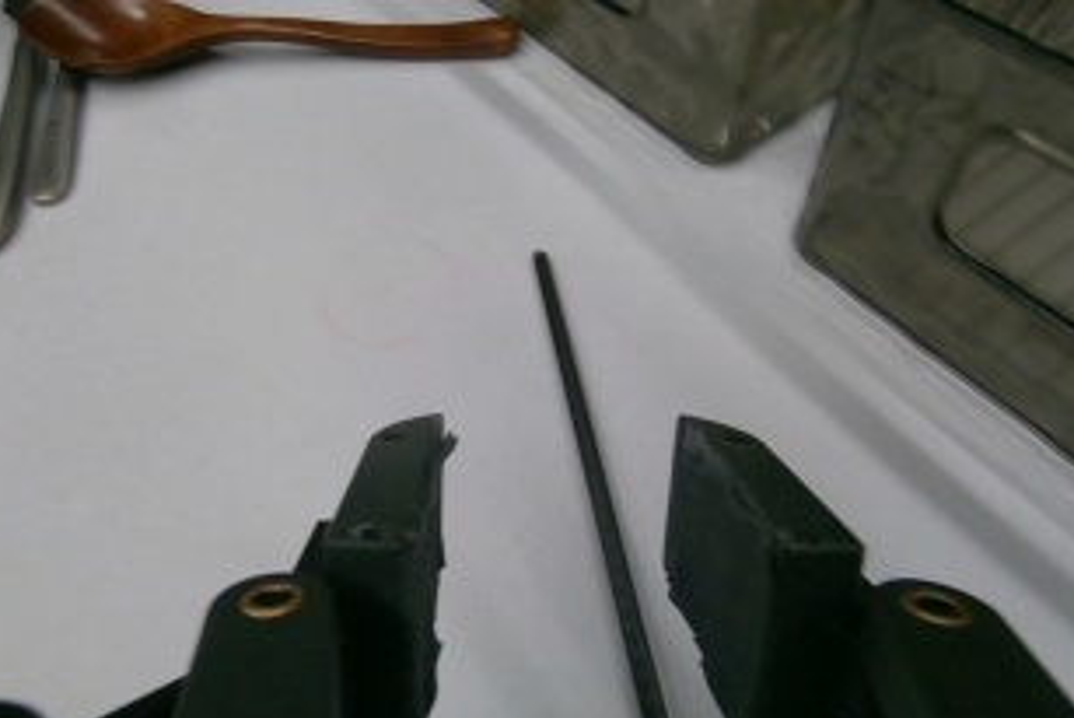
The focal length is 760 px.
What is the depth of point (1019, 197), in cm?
20.2
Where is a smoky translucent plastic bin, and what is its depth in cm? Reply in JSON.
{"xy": [1016, 211], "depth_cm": 20.0}
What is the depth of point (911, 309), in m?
0.18
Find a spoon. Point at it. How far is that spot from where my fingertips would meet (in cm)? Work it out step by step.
Where the fingertips would meet: pixel (542, 464), depth ~ 11.2 cm
Spoon: pixel (110, 36), depth ~ 27.1 cm
Forward = object depth - fingertip depth = 27.1 - 11.2 = 15.9 cm
Right of the fingertips ~ -14.2 cm
Down from the fingertips ~ -14.4 cm
Total distance = sqrt(forward**2 + right**2 + down**2) = sqrt(15.9**2 + (-14.2)**2 + (-14.4)**2) = 25.7 cm
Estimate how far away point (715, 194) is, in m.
0.22
